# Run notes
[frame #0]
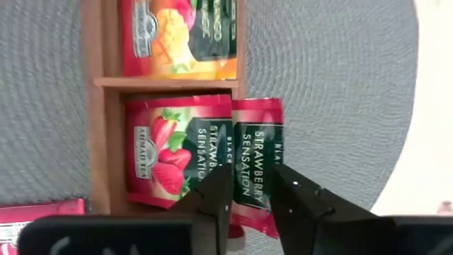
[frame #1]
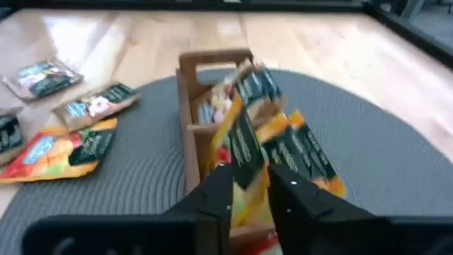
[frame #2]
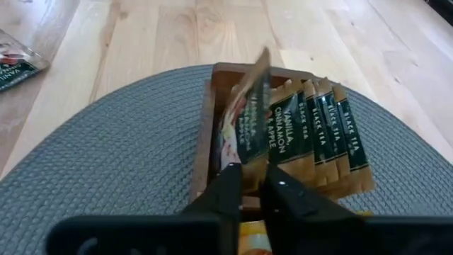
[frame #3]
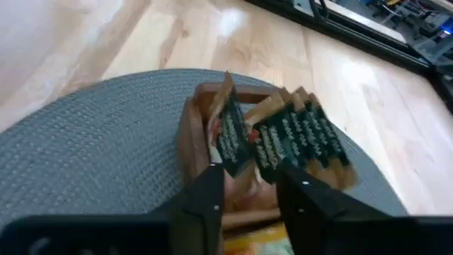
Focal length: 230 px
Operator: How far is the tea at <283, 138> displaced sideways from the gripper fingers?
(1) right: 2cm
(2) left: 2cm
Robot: (1) right: 2cm
